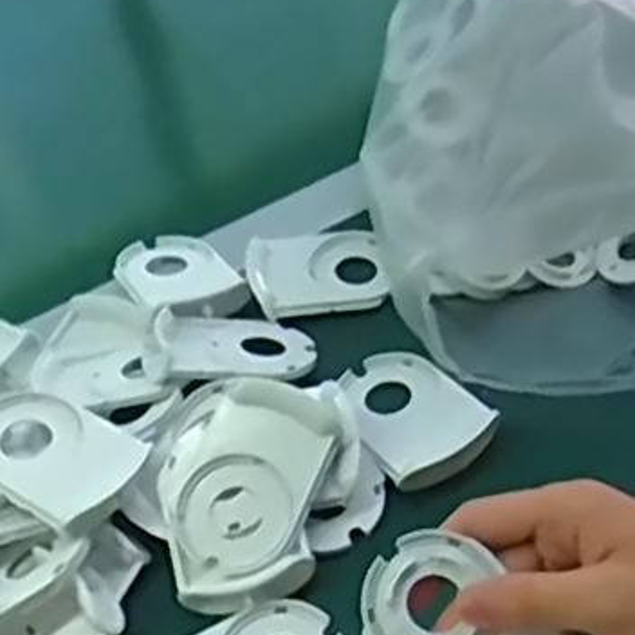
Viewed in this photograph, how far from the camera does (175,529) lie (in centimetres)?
47.3

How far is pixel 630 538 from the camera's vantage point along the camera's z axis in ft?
1.23

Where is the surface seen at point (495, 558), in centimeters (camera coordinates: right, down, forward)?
(6.7, 9.0, 40.2)

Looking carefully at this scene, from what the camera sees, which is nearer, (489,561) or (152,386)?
(489,561)

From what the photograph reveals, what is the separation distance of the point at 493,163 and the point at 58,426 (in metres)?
0.25

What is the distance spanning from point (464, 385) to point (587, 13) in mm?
185

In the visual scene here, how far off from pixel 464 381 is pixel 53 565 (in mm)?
209

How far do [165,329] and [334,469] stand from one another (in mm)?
138

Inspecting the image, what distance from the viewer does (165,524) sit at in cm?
47.7

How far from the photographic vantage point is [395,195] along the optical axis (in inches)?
22.57

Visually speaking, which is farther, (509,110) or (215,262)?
(215,262)

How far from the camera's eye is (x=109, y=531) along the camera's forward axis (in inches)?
19.19

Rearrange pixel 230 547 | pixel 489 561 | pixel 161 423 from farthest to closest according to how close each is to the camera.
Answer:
1. pixel 161 423
2. pixel 230 547
3. pixel 489 561

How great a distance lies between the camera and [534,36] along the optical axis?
542 mm

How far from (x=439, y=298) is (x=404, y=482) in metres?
0.13

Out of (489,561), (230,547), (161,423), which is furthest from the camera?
(161,423)

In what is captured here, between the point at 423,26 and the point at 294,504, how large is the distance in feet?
0.93

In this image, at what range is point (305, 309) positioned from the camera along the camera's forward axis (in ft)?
1.92

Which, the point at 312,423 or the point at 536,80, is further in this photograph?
the point at 536,80

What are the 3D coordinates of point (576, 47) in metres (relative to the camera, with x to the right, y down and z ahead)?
(0.125, -0.129, 0.529)

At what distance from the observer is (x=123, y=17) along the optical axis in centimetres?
243.7

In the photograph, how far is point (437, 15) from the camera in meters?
0.59

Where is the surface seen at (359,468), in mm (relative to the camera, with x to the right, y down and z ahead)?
(19, 69, 497)
